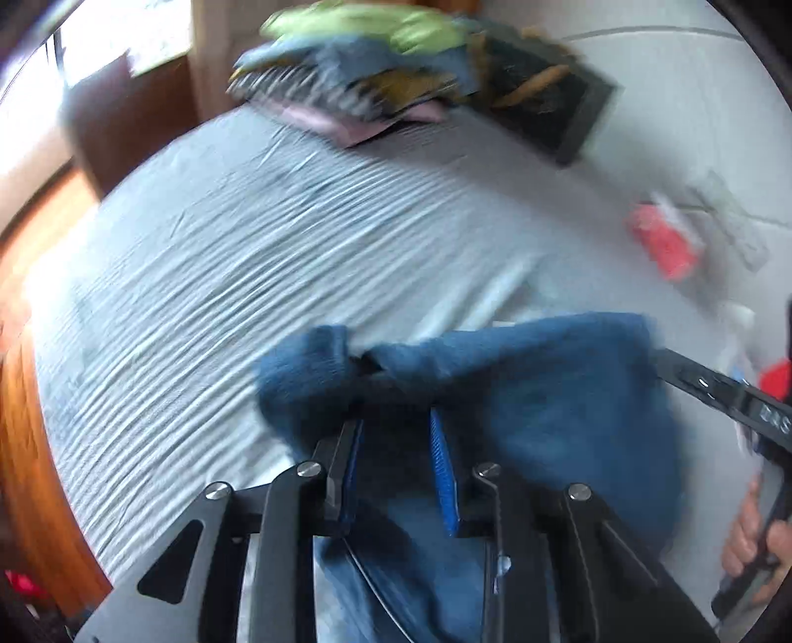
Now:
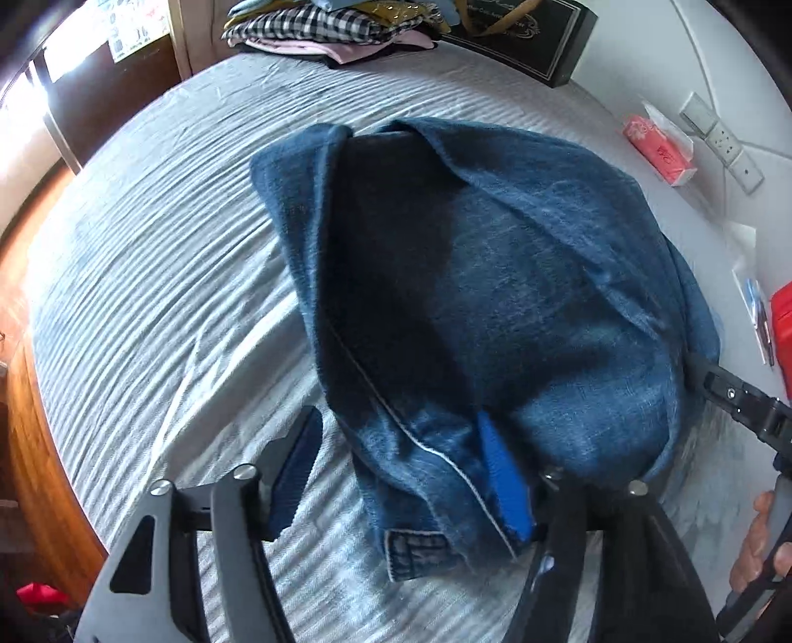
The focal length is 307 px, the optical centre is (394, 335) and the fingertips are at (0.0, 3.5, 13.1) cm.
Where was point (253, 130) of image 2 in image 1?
[249, 238]
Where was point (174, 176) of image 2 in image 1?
[171, 284]
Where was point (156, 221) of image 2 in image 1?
[156, 341]
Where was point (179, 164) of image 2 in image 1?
[177, 268]
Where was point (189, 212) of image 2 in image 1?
[187, 342]
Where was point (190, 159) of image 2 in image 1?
[187, 264]
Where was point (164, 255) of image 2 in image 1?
[168, 386]
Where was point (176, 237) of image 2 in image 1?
[178, 368]
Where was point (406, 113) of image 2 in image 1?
[407, 229]
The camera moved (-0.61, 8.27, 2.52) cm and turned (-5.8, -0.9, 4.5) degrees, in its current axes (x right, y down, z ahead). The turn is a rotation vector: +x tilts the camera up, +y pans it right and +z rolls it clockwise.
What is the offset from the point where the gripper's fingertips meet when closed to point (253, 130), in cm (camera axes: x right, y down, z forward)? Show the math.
In image 1: (249, 238)
Lens distortion: too large to triangulate
Depth by eye ~ 20.3 cm
Right of the camera ~ -12.4 cm
Down from the camera ~ -18.0 cm
Offset = (right, down, depth) - fingertips = (-12.4, -18.0, 20.3) - (0.0, 3.5, 13.1) = (-12.4, -21.5, 7.2) cm
Between the fingers? no
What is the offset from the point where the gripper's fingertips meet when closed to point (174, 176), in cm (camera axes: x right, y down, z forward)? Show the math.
In image 1: (171, 284)
Lens distortion: too large to triangulate
Depth by eye ~ 17.8 cm
Right of the camera ~ -18.2 cm
Down from the camera ~ -13.1 cm
Offset = (right, down, depth) - fingertips = (-18.2, -13.1, 17.8) - (0.0, 3.5, 13.1) = (-18.2, -16.6, 4.7) cm
Between the fingers? no
